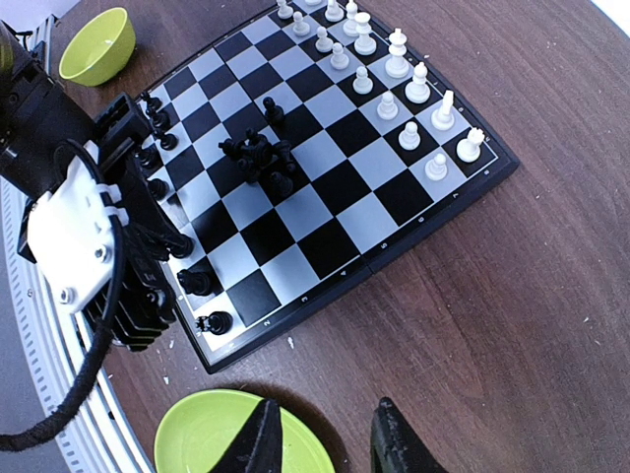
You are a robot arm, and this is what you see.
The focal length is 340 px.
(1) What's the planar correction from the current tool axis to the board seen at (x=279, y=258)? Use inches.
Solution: 1.2in to the left, 0.9in down
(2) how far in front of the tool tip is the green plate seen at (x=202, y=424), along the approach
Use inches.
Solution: 3.2in
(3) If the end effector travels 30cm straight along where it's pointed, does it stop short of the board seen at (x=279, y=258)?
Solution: Nope
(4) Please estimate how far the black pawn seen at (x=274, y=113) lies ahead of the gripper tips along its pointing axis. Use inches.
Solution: 8.0in
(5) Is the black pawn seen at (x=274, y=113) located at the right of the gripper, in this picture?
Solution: Nope
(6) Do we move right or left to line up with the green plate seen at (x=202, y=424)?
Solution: Left
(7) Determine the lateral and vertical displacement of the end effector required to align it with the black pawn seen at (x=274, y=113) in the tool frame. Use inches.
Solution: 1.5in to the left, 2.9in up
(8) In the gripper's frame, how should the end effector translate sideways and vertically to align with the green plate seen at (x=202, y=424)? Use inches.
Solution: 3.7in to the left, 5.5in down
